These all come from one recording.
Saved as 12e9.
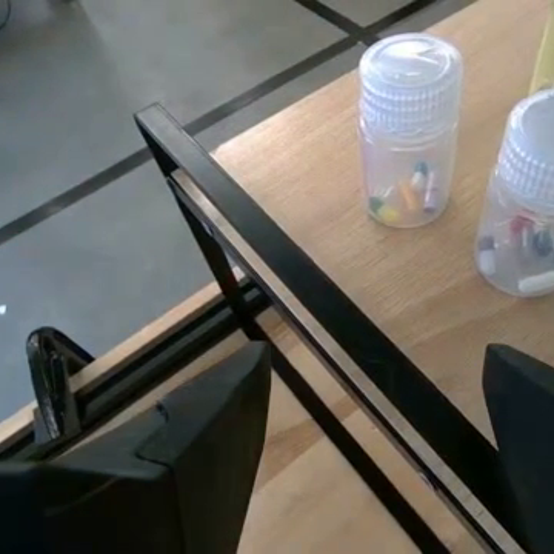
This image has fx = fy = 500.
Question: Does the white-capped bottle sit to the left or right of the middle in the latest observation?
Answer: right

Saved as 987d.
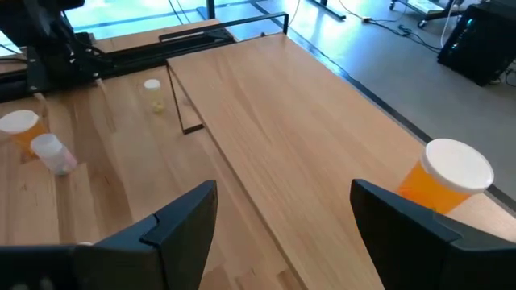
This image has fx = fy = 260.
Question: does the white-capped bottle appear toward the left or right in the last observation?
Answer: left

